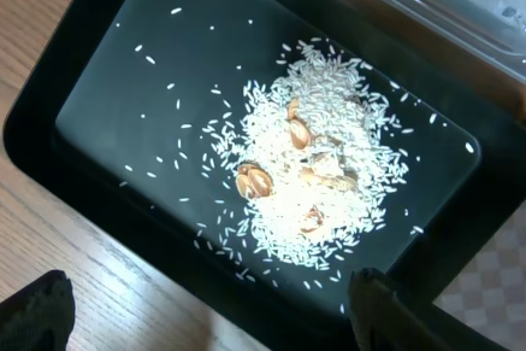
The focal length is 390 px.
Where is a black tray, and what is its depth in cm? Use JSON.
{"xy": [75, 138], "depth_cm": 28.1}
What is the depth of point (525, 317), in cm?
25.3
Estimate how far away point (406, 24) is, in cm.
24.1
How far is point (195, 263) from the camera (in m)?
0.27
